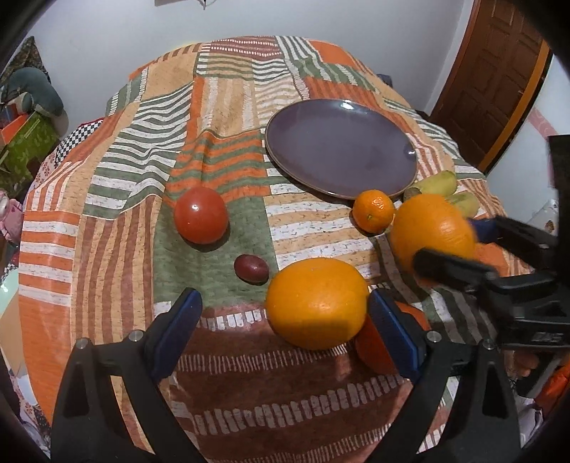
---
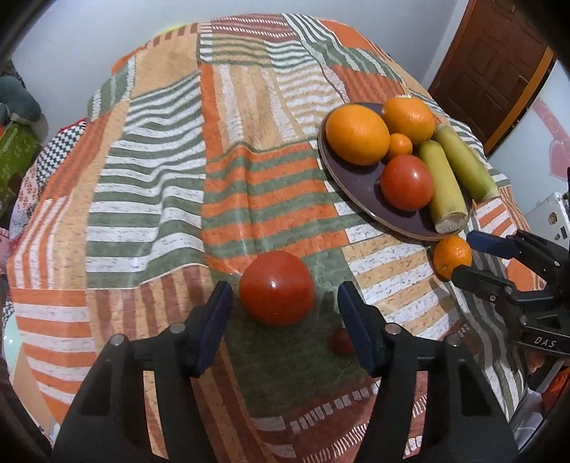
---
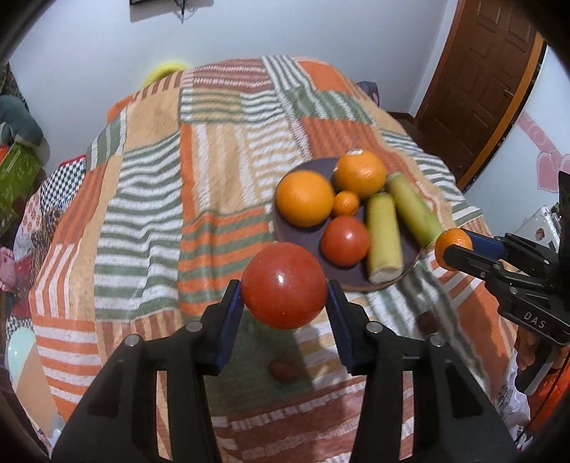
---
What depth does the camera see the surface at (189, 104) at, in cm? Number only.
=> 32.1
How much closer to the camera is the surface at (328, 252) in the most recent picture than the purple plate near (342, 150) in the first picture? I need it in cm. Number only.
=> 3.9
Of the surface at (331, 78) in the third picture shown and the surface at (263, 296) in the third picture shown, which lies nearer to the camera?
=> surface at (263, 296) in the third picture shown
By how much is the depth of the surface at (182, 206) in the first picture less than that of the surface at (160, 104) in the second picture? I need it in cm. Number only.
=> 7.5
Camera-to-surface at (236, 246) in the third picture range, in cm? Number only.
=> 23.2
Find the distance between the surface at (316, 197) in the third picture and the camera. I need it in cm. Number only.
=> 22.6
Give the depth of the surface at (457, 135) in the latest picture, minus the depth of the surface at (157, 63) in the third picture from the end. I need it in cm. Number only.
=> 104.4
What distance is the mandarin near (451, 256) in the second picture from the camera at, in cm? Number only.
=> 13.7
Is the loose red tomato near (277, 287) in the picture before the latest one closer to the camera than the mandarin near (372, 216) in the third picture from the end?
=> yes
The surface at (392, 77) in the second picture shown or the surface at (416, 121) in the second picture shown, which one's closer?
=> surface at (416, 121) in the second picture shown
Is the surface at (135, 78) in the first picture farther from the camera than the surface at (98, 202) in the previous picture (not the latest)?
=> yes
